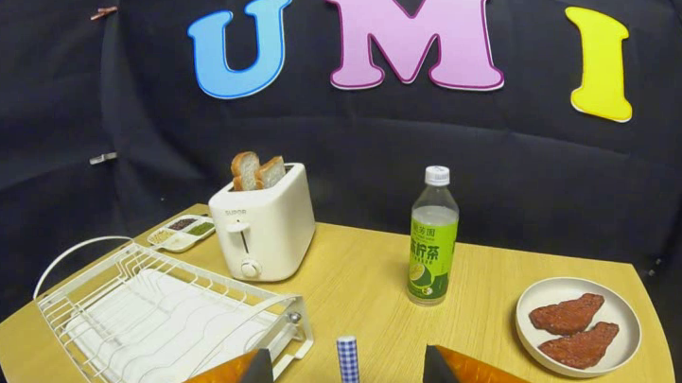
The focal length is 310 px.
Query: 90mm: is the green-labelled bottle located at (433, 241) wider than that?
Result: No.
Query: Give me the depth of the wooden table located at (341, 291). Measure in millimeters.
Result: 447mm.
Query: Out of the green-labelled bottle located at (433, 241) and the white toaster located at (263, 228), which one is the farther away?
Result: The white toaster.
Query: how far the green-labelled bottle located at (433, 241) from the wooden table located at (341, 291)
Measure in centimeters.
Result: 17.0cm.
